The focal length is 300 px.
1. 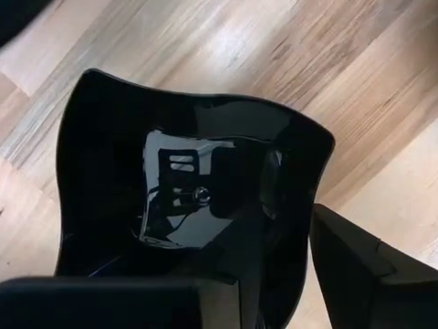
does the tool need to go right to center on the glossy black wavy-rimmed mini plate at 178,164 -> No.
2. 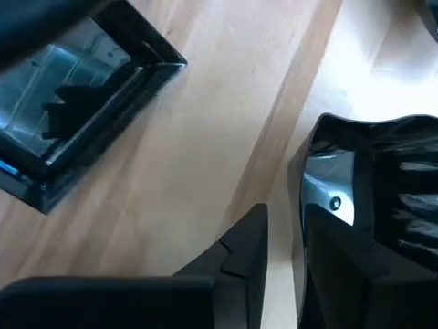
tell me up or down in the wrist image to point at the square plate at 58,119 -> Up.
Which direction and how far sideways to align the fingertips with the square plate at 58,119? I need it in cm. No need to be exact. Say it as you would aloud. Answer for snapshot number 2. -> Left seven centimetres.
